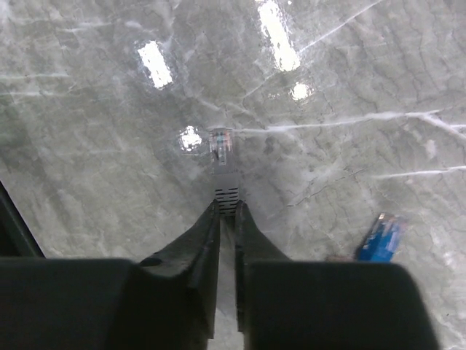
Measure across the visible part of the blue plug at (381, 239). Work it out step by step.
Actual size: about 1.6 cm
Opposite edges: (368, 232), (396, 248)
Size in the image = sqrt((396 - 368)^2 + (248 - 232)^2) = 32 px
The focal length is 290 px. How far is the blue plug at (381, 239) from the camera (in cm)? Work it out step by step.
Depth = focal length * actual size / size in the image = 290 * 1.6 / 32 = 14.5 cm
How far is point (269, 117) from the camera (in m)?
0.142
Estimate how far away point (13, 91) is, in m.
0.149
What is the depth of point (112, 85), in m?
0.145
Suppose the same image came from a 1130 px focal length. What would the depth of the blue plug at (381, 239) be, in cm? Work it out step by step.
Depth = focal length * actual size / size in the image = 1130 * 1.6 / 32 = 56.5 cm
